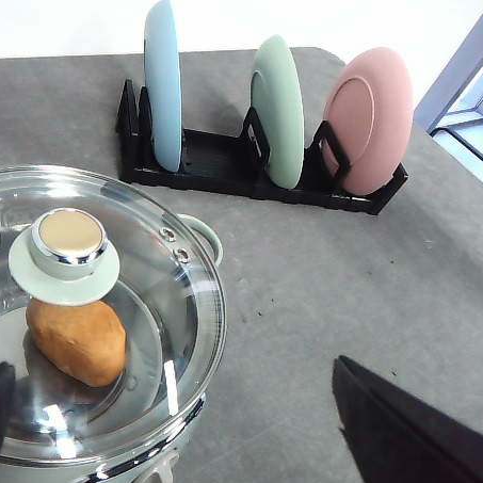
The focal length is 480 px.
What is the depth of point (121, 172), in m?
0.658
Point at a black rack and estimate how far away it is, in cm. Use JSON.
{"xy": [221, 164], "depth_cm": 72.3}
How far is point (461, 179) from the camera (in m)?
0.919
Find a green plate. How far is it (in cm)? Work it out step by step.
Pixel: (275, 85)
Opposite edges: (266, 41), (290, 188)
Apparent size = √((290 - 266)² + (188 - 41)²) = 149 px
True size ≈ 19.4 cm
Depth = focal length × true size / apparent size = 480 × 19.4 / 149 = 62.5 cm
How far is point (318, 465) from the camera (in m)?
0.462
